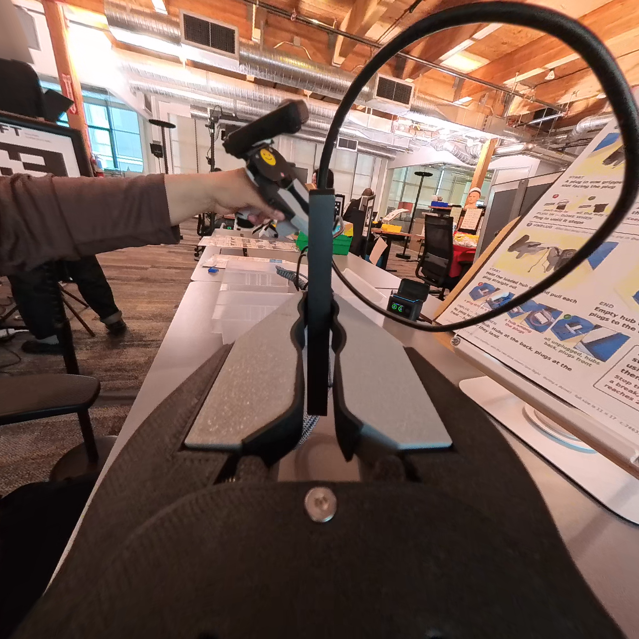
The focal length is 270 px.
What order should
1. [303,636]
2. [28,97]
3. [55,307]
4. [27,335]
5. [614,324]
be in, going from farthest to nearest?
[27,335], [28,97], [55,307], [614,324], [303,636]

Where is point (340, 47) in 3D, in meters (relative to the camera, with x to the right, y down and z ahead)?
(0.316, -3.996, 3.943)

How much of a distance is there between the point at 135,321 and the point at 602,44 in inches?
95.68

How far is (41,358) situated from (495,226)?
2282mm

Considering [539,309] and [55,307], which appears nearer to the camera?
[539,309]

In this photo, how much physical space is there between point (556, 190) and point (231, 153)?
0.457m

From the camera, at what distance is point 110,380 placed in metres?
1.411

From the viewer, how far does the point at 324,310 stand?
12.0 cm

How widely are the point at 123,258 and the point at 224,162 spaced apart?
83.64 inches

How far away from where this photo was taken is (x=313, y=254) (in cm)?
11.2

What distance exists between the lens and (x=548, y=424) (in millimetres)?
354

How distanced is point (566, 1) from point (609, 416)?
17.519 feet

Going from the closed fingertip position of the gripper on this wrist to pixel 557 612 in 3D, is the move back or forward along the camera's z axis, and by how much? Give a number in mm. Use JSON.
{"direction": "back", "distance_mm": 114}

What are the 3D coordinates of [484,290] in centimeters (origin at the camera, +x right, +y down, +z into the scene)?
(23.6, -4.1, 38.4)

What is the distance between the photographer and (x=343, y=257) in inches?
54.37

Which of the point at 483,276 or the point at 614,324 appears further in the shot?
the point at 483,276

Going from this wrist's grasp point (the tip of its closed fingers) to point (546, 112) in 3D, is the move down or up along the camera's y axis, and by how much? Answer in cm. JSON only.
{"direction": "up", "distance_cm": 377.1}

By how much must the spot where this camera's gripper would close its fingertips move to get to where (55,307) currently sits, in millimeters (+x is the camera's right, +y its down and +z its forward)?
(-724, -18, 582)

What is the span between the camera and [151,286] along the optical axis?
275.1cm

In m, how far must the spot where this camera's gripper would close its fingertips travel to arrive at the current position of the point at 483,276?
0.346

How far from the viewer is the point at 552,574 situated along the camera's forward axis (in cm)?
4.5

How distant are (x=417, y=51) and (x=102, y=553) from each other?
6165mm

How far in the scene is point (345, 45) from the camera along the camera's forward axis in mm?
3898

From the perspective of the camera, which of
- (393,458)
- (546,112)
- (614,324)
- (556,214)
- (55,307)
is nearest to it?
(393,458)

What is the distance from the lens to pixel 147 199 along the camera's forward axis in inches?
15.93

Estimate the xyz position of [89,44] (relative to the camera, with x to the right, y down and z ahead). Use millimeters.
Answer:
(-3495, -4177, 4066)

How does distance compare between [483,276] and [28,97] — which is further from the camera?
[28,97]
